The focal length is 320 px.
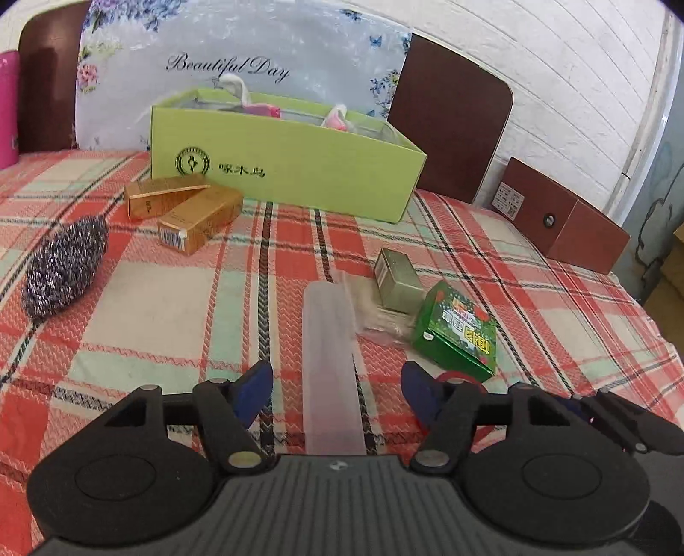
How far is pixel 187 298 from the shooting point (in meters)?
0.191

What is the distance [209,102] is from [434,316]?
0.399 metres

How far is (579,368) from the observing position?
25.0 cm

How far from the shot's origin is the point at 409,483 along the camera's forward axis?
5.4 cm

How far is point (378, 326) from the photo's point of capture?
20.7 cm

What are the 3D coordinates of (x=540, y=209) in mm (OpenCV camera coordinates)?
(340, -134, 442)

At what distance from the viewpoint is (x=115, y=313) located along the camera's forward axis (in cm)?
16.3

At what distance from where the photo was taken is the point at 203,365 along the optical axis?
0.157 metres

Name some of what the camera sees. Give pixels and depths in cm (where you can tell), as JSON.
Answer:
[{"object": "floral board", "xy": [239, 63], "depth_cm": 33.6}, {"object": "clear plastic bag", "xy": [372, 314]}, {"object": "lime-green open box", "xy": [290, 164], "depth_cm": 29.3}, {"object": "steel scourer", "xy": [64, 265], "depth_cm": 13.8}, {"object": "green printed box", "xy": [458, 336], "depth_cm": 20.1}, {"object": "brown cardboard box", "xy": [559, 223], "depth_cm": 40.3}]

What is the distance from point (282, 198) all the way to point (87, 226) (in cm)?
20.2

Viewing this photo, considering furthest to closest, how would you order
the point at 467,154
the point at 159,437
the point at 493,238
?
the point at 467,154 > the point at 493,238 > the point at 159,437

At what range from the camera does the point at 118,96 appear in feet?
1.032

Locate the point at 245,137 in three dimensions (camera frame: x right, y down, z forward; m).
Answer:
(-0.086, -0.143, 0.265)

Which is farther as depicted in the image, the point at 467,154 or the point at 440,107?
the point at 467,154

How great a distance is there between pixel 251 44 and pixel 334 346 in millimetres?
401

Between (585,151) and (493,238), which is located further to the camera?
(585,151)

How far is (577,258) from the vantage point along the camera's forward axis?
1.489 ft

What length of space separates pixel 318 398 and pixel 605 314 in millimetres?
501
